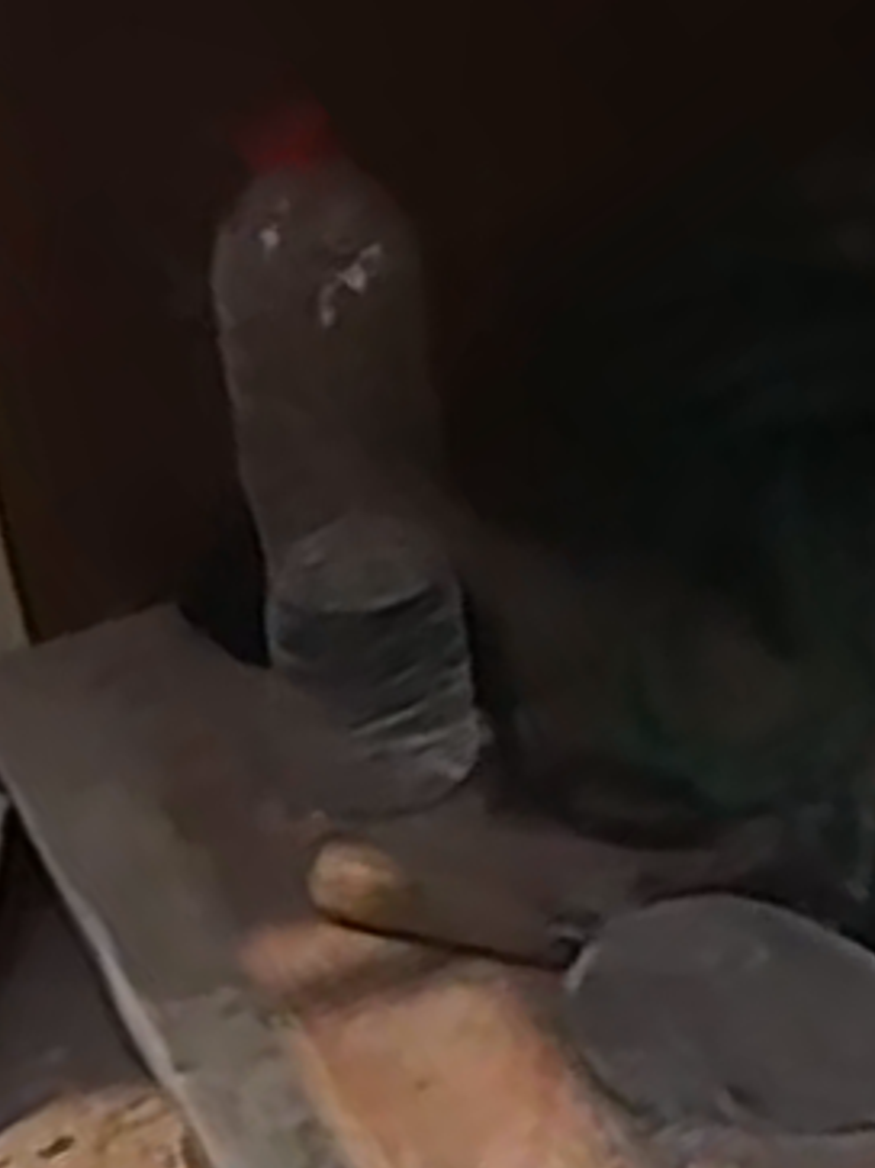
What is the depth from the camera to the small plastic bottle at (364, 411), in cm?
96.1
